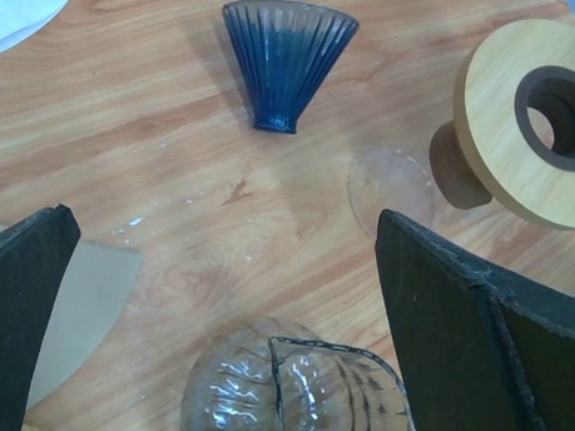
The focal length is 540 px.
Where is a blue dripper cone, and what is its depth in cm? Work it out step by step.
Position in the image: (290, 36)
Endpoints: (280, 132), (292, 1)
Size in pixels = sqrt((292 - 280)^2 + (132 - 1)^2) = 132 px
Real size ≈ 8.6 cm
Depth = focal length * real size / size in pixels = 540 * 8.6 / 132 = 35.2 cm
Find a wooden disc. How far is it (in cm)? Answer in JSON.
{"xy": [574, 184], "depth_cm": 28.2}
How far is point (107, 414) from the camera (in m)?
0.293
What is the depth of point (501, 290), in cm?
9.0
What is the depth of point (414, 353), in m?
0.119
